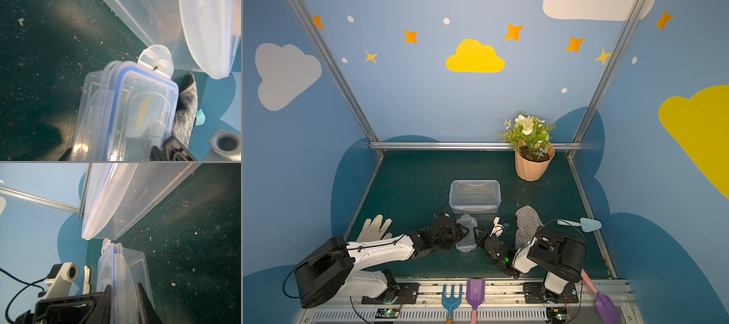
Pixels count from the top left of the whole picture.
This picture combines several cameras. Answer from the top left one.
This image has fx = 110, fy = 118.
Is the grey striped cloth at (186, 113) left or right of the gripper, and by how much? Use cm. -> 18.0 centimeters right
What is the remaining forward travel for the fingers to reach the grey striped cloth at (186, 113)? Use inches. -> 5.8 inches
